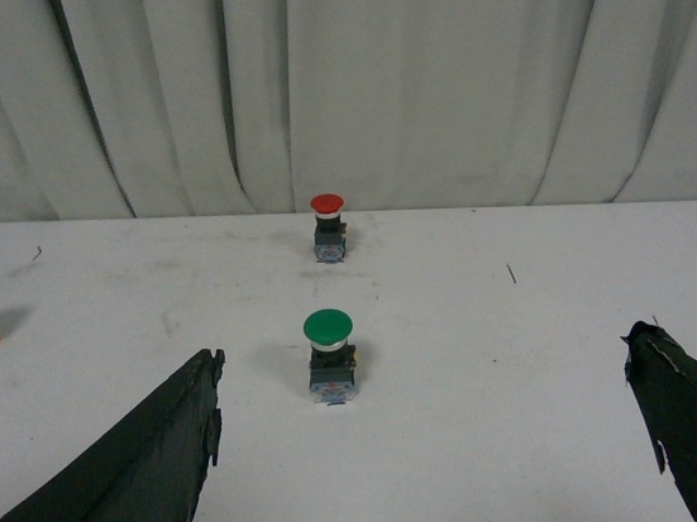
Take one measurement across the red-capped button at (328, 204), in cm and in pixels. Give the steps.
True size ≈ 3.7 cm
Edge pixels: (310, 204), (343, 204)
Size in the image = 343 - 310 = 33 px
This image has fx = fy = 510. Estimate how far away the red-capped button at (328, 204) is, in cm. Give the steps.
Depth = focal length * true size / size in the image = 510 * 3.7 / 33 = 57.2 cm
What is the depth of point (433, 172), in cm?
67.2
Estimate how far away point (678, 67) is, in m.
0.579
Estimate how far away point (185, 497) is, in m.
0.085
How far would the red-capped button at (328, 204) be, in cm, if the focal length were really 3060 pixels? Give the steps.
Depth = focal length * true size / size in the image = 3060 * 3.7 / 33 = 343.1 cm
